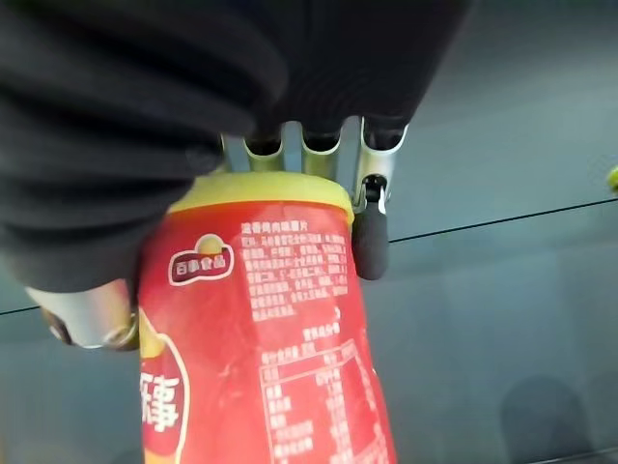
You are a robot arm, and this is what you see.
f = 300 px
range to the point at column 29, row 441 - 300 mm.
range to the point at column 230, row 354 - 74 mm.
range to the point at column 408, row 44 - 61 mm.
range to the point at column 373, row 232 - 130 mm.
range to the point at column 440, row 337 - 301 mm.
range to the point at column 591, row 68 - 335 mm.
